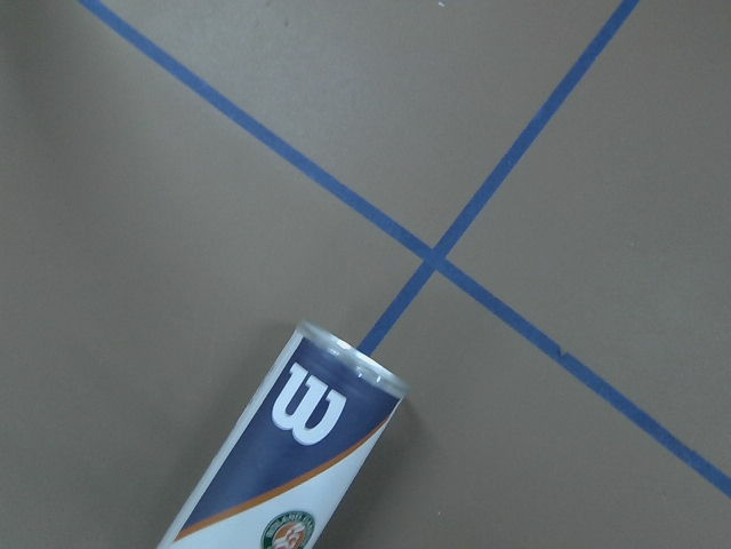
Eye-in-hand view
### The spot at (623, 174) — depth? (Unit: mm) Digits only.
361

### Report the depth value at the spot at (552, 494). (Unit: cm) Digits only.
33.5

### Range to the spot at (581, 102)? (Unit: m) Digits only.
0.368

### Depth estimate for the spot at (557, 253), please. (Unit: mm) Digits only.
355

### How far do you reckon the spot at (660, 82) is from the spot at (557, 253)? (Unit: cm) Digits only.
14.3

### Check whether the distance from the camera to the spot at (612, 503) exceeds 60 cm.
no

